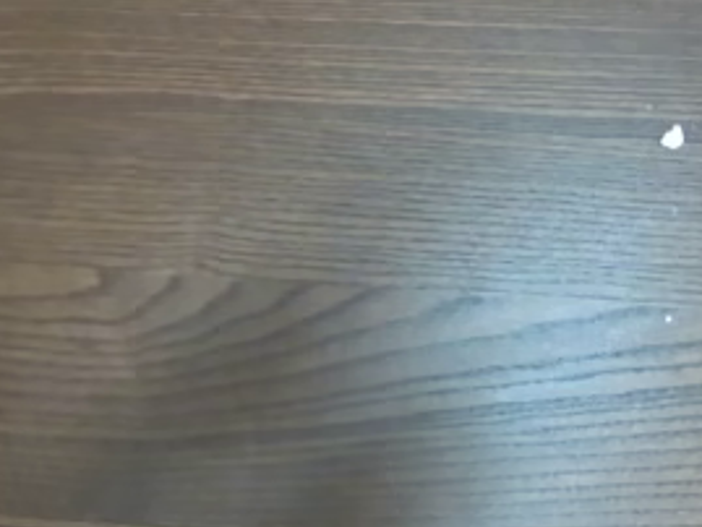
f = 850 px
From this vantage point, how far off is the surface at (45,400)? ~41.8 cm
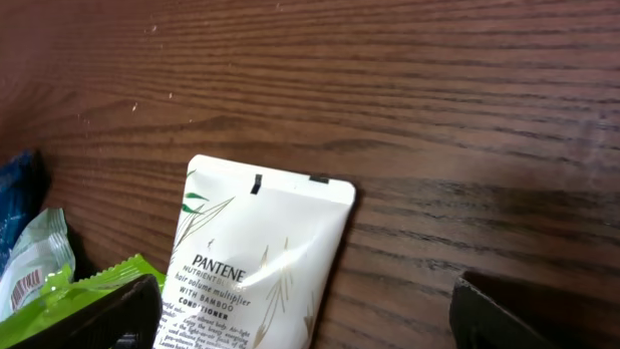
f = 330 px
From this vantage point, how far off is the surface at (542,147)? ~9.4 cm
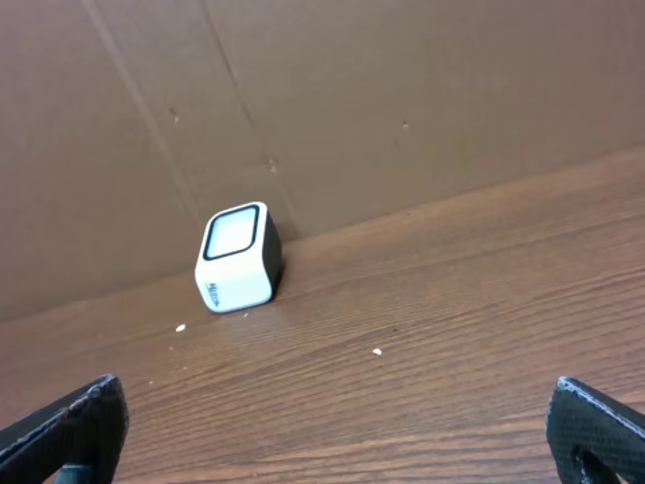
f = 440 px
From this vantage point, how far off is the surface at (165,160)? ~64.0 cm
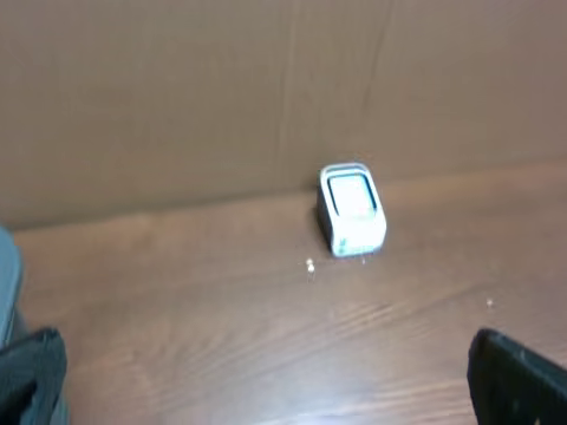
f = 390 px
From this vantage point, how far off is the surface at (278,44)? ~52.8 cm
